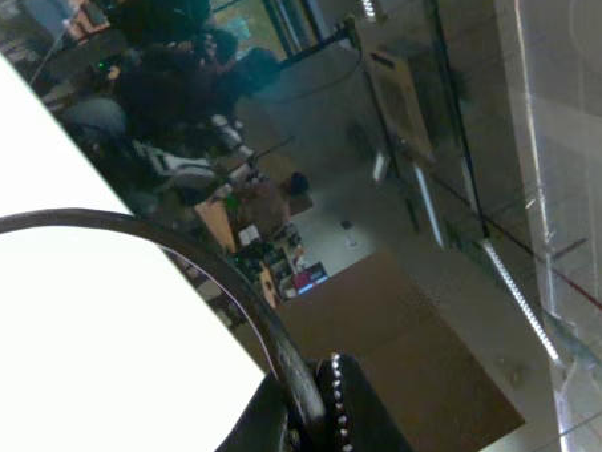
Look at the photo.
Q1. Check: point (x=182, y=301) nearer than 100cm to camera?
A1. yes

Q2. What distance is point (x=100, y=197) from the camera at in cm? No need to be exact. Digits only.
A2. 39

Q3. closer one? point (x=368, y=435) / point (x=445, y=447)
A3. point (x=368, y=435)

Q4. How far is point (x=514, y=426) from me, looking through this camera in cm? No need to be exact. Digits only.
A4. 98

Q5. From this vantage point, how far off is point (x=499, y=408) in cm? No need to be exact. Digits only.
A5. 100

